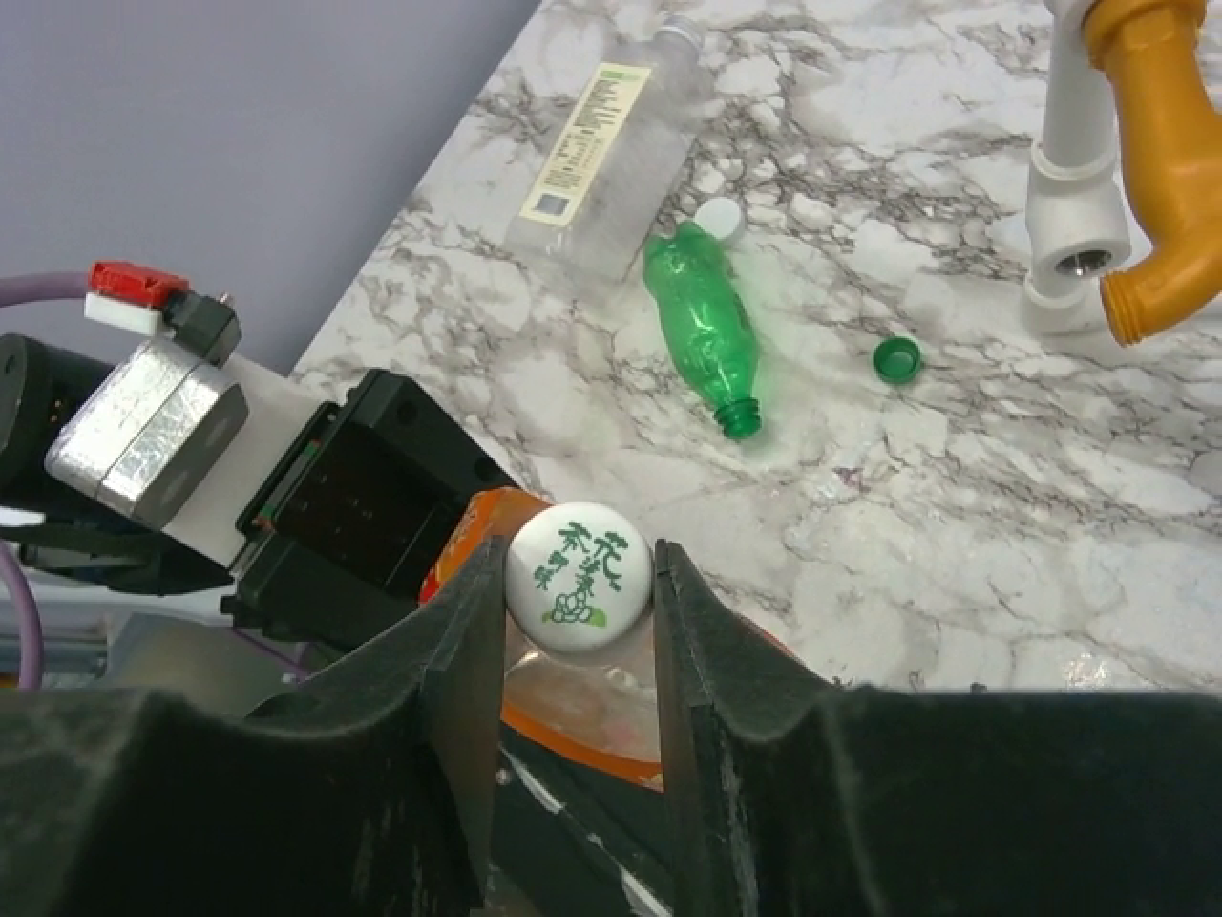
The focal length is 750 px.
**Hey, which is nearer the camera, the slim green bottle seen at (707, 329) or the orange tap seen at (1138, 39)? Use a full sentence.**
Of the slim green bottle seen at (707, 329) and the orange tap seen at (1138, 39), the lower depth value goes to the orange tap.

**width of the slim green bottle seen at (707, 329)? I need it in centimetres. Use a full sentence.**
In reality, the slim green bottle seen at (707, 329) is 5.6 cm wide.

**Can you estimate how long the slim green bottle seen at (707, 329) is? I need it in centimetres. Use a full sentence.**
At its longest, the slim green bottle seen at (707, 329) measures roughly 15.3 cm.

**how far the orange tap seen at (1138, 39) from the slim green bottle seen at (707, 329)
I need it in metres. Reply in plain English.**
Straight-line distance, the orange tap seen at (1138, 39) to the slim green bottle seen at (707, 329): 0.322 m.

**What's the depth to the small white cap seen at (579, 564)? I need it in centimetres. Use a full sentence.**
The z-distance from the camera to the small white cap seen at (579, 564) is 13.5 cm.

